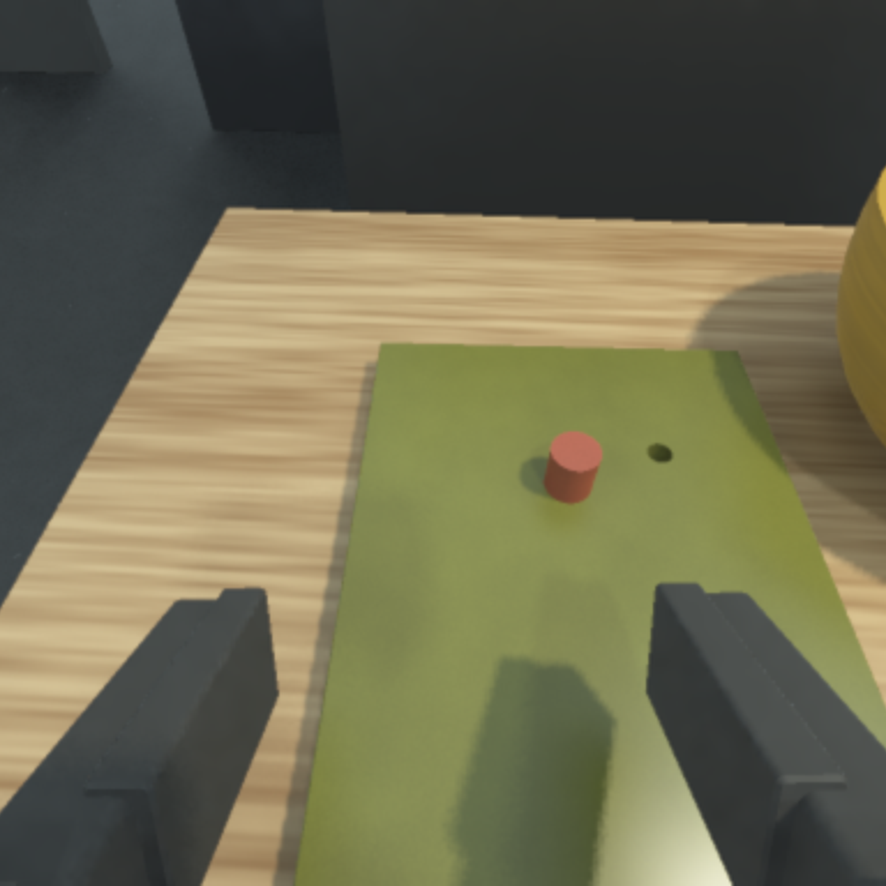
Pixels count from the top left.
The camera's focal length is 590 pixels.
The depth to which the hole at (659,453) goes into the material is 0.8 centimeters.
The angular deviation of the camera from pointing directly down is 40°.
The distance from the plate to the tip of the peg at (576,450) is 1.5 centimeters.
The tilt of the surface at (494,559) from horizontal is 0°.
